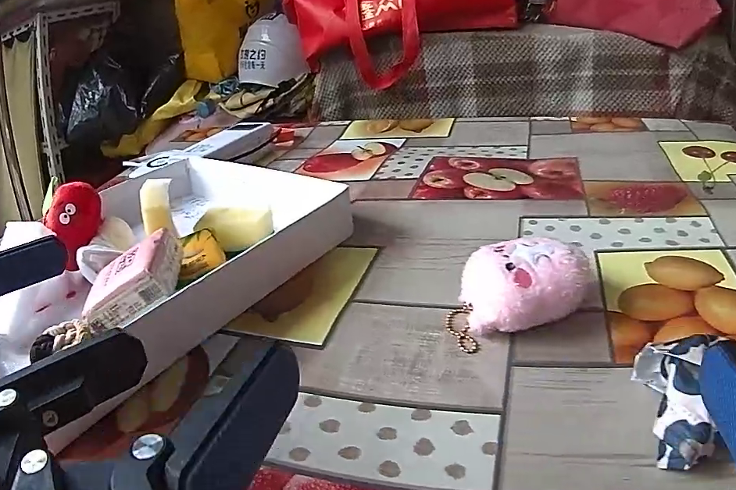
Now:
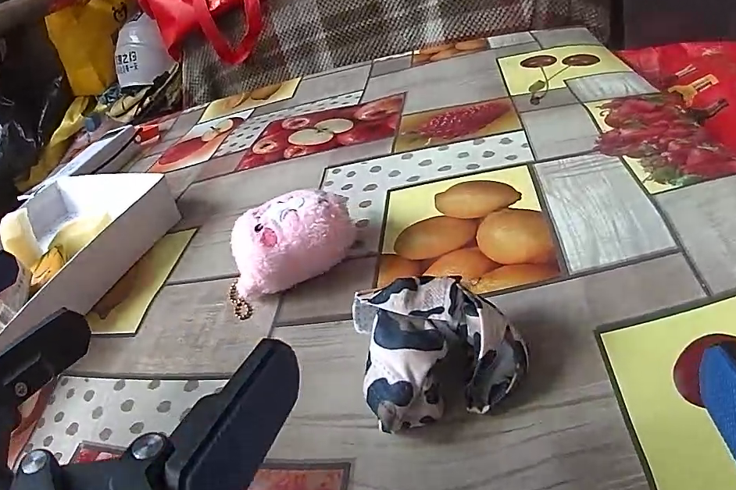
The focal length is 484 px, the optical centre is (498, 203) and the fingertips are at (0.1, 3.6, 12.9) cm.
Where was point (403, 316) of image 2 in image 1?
[697, 367]
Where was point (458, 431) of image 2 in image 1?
[726, 468]
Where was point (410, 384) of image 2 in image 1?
[709, 425]
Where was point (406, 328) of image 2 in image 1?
[696, 378]
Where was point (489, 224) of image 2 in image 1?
[704, 297]
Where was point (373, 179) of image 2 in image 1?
[574, 237]
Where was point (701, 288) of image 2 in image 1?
out of view
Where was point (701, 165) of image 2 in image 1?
out of view
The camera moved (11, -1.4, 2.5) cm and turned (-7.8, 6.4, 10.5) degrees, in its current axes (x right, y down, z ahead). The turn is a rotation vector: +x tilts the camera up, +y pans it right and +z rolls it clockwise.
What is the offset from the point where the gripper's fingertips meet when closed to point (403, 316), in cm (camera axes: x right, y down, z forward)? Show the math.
Match in image 1: (697, 367)
Lens distortion: too large to triangulate
Estimated depth: about 17.6 cm
Right of the camera: about -3.6 cm
Down from the camera: about 4.2 cm
Offset = (right, down, depth) - fingertips = (-3.6, 4.2, 17.6) - (0.1, 3.6, 12.9) = (-3.7, 0.6, 4.7) cm
Between the fingers? no
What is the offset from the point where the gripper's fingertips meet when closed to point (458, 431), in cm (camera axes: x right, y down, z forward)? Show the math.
Match in image 1: (726, 468)
Lens distortion: too large to triangulate
Estimated depth: about 16.8 cm
Right of the camera: about -1.5 cm
Down from the camera: about 8.6 cm
Offset = (right, down, depth) - fingertips = (-1.5, 8.6, 16.8) - (0.1, 3.6, 12.9) = (-1.6, 5.0, 3.9) cm
Between the fingers? no
